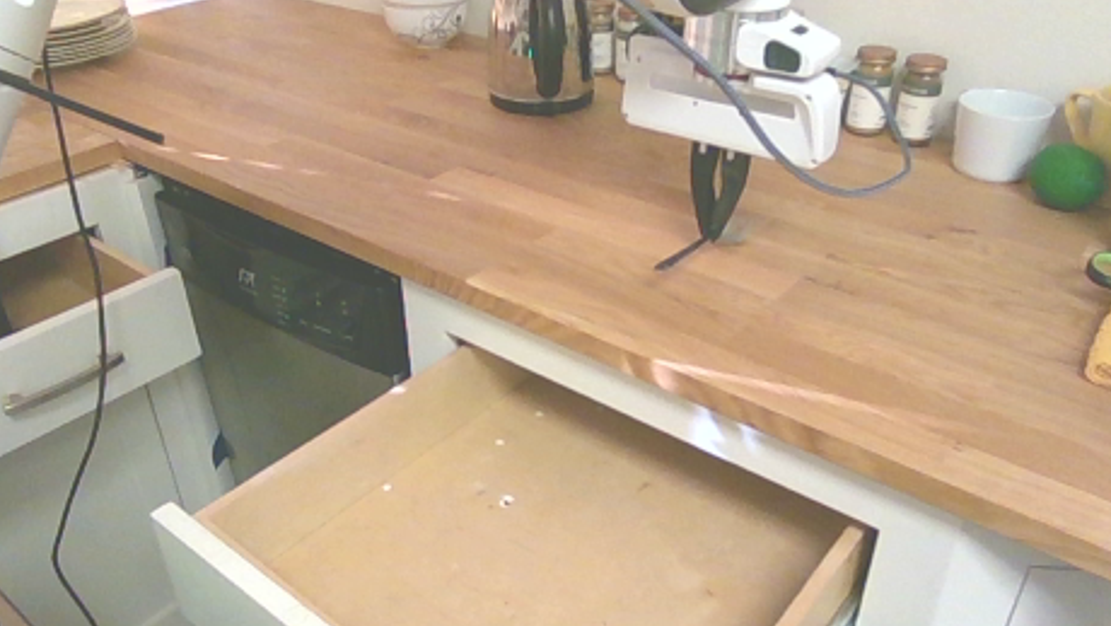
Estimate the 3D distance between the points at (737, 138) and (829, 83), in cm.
9.0
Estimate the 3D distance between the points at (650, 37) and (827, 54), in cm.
16.6
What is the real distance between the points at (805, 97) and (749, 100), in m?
0.054
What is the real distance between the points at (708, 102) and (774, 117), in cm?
6.2
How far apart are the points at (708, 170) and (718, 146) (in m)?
0.024
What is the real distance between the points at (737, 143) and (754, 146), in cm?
1.6
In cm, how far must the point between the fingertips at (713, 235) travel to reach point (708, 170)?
7.0
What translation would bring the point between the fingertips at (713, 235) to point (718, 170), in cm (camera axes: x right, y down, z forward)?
-0.4, -5.5, -4.6
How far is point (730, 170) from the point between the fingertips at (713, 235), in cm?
7.6
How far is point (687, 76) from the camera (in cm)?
82.7
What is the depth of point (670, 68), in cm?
83.4
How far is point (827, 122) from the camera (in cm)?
76.7
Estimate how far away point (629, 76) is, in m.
0.864
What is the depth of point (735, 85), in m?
0.803
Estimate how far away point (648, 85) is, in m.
0.855
